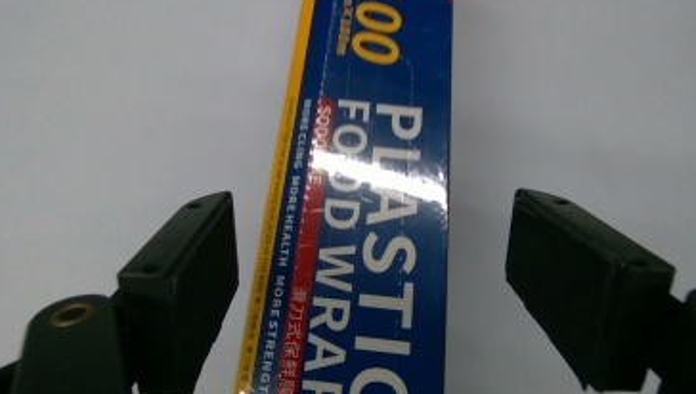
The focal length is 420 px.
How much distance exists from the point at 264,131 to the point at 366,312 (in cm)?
11.3

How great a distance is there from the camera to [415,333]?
0.336ft

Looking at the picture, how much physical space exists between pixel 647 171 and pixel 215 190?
0.183 m

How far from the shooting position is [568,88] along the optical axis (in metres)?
0.184

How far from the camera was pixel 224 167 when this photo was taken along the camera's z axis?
0.608 ft

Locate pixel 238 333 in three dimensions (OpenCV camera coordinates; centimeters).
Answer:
(-4.3, 5.3, 16.2)

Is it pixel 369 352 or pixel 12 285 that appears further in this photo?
pixel 12 285

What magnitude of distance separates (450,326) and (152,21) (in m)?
0.204

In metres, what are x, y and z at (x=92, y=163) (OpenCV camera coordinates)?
(-0.118, -0.016, 0.189)

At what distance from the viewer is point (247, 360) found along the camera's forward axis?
0.333ft

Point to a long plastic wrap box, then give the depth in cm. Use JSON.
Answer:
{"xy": [364, 226], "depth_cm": 11.1}

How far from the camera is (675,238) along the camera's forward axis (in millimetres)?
166

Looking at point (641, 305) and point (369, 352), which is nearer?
point (641, 305)

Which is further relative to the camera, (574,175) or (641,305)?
(574,175)

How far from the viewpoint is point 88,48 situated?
8.10 inches

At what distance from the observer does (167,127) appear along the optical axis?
193 mm

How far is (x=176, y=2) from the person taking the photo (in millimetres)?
212

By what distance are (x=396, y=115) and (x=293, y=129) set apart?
0.030 m
